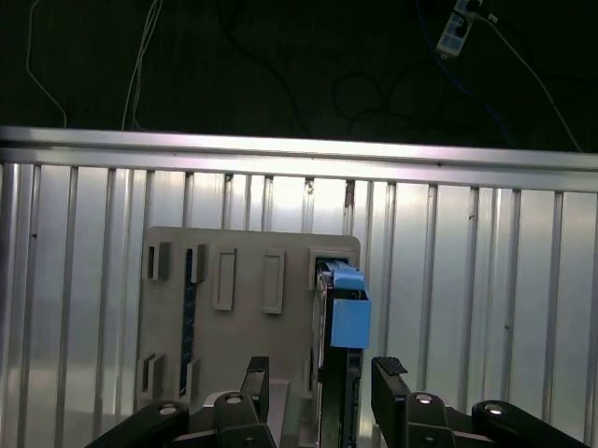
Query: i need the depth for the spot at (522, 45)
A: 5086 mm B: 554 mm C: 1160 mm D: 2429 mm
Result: C
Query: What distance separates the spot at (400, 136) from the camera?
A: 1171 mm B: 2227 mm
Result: A
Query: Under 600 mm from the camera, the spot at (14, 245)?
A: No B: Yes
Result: B
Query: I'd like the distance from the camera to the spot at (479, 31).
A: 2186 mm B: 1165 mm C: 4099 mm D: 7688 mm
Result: B
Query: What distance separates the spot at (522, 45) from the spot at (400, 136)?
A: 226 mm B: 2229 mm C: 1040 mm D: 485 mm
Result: D
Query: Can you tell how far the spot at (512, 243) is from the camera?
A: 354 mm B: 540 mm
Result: A
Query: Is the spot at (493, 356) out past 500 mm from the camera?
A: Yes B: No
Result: B
